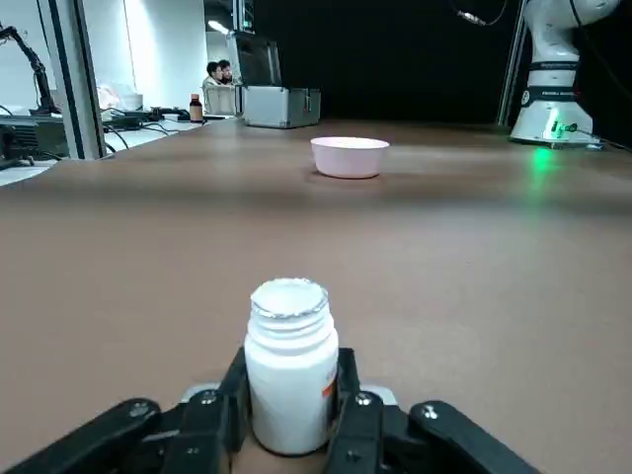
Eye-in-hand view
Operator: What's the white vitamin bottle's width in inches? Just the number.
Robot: 1.2
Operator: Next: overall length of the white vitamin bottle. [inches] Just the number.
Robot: 2.4
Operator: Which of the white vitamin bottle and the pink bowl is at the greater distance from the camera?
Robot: pink bowl
